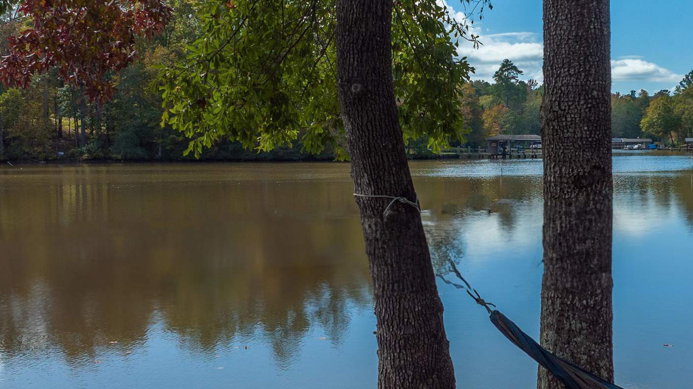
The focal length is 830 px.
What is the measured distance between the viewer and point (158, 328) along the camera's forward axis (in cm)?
1023

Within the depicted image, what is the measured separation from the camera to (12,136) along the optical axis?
56.2 m

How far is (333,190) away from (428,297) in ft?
84.6

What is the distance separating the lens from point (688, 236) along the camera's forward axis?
17.2m

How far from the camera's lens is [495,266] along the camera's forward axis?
45.2ft

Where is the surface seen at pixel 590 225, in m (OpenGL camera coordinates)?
(0.97, -0.12, -3.18)

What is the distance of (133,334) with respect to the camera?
10.00m

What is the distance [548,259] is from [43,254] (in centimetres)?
1388

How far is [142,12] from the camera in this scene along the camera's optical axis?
18.2 feet

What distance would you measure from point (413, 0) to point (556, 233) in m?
2.33

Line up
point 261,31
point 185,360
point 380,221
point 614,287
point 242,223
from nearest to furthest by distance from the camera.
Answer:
point 380,221
point 261,31
point 185,360
point 614,287
point 242,223

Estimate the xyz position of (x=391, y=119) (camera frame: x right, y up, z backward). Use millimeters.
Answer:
(207, 333, -3713)

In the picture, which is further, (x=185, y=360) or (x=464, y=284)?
(x=185, y=360)

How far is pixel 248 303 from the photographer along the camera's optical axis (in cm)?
1135

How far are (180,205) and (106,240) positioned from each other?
7219 mm

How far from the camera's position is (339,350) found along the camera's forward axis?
29.2 ft

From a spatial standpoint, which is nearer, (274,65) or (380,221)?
(380,221)

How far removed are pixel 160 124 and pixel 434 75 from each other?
1.69 meters

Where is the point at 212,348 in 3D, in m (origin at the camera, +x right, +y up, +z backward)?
(-1.38, -1.65, -9.26)

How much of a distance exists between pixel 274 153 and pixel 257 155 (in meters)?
1.58

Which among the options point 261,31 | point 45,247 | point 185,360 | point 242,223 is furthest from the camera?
point 242,223

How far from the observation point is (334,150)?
485cm

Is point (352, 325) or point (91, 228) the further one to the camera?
point (91, 228)
